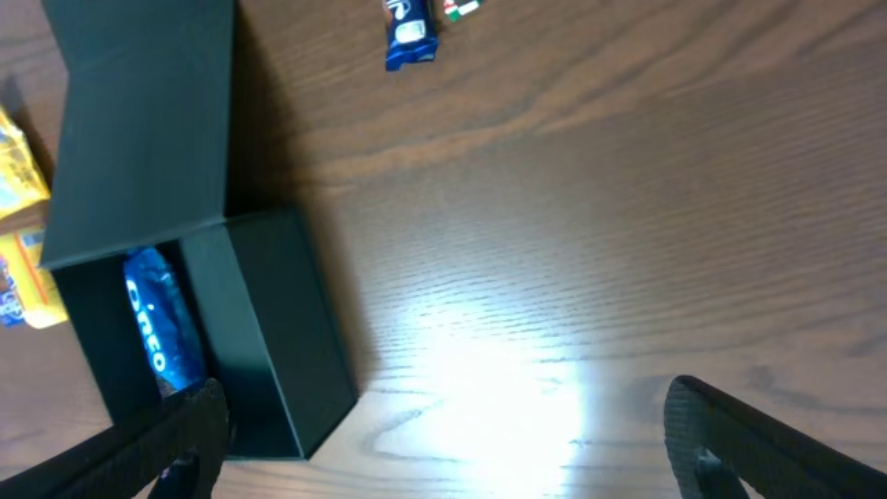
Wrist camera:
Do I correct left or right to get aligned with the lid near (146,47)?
My answer: left.
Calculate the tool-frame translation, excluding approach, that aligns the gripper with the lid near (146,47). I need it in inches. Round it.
Aligning the claw with the lid near (146,47) in the tool frame takes 10 in to the left and 3 in up.
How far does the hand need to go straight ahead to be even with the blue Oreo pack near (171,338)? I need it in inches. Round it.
About 10 in.
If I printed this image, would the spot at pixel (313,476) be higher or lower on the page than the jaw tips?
The spot at pixel (313,476) is lower in the image.
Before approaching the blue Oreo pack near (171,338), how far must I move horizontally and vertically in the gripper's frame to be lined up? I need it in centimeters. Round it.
Move the gripper 24 cm to the left and 17 cm down.
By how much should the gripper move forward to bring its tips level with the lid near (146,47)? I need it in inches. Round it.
13 in.
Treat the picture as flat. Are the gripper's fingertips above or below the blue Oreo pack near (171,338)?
In the picture, the gripper's fingertips are below the blue Oreo pack near (171,338).
